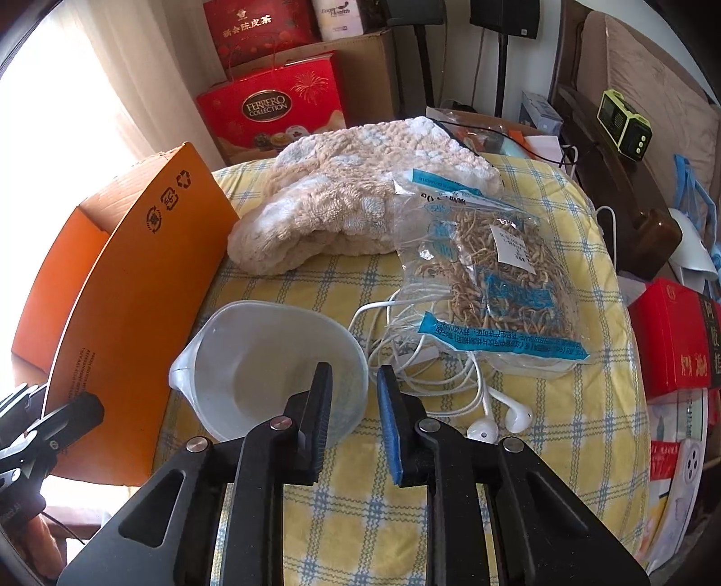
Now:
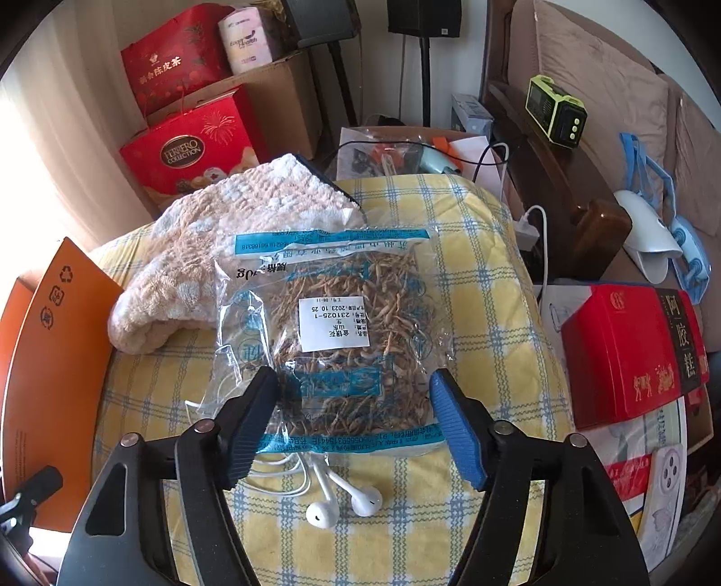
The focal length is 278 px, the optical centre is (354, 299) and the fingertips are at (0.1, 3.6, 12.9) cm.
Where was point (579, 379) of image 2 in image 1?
[641, 350]
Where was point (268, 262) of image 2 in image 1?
[448, 194]
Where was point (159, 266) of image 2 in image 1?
[328, 180]
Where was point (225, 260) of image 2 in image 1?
[406, 186]
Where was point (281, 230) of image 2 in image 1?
[444, 175]
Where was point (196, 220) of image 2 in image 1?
[339, 155]
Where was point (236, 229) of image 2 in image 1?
[392, 168]
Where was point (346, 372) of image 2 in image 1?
[528, 289]
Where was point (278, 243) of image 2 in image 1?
[445, 185]
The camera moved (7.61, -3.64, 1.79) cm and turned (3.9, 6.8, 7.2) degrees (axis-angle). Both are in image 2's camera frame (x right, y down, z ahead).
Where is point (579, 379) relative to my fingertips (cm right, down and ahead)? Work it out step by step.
In image 1: (641, 350)
Lens distortion: too large to triangulate
Depth by eye ≈ 17.9 cm
Right of the camera ≈ 20.2 cm
Down from the camera ≈ 7.2 cm
Offset = (right, down, depth) - fingertips = (20.2, 7.2, 17.9) - (0.1, 3.6, 12.9) = (20.1, 3.6, 5.0) cm
Between the fingers? no
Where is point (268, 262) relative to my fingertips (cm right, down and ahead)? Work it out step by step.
In image 1: (448, 194)
Lens distortion: too large to triangulate
Depth by eye ≈ 13.9 cm
Right of the camera ≈ -4.5 cm
Down from the camera ≈ -1.9 cm
Offset = (right, down, depth) - fingertips = (-4.5, -1.9, 13.9) - (0.1, 3.6, 12.9) = (-4.6, -5.5, 1.0) cm
Between the fingers? no
